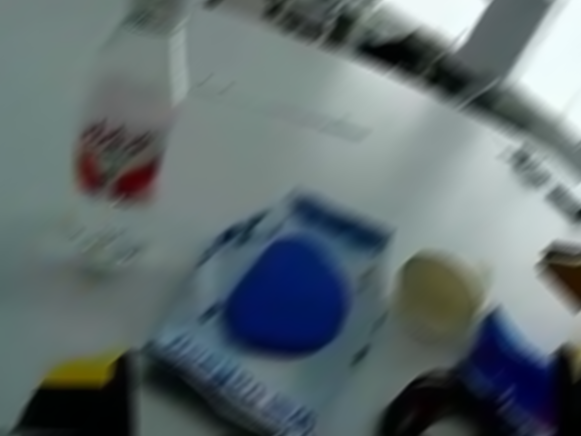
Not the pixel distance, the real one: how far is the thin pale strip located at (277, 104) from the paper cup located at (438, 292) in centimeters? 37 centimetres
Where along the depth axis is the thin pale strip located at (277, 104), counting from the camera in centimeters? 54 centimetres
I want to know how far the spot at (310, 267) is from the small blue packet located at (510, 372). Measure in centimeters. 20 centimetres
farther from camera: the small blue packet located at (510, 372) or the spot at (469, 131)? the spot at (469, 131)
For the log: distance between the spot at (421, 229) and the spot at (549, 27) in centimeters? 283 centimetres
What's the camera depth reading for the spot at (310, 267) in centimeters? 29 centimetres
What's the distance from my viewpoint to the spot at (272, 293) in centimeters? 25 centimetres
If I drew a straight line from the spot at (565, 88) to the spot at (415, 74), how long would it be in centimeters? 113 centimetres
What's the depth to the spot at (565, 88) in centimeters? 201 centimetres
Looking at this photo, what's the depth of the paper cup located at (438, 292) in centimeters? 28 centimetres
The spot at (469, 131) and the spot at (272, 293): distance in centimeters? 99 centimetres
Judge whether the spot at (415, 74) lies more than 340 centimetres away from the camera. no
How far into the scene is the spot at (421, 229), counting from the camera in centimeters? 43 centimetres
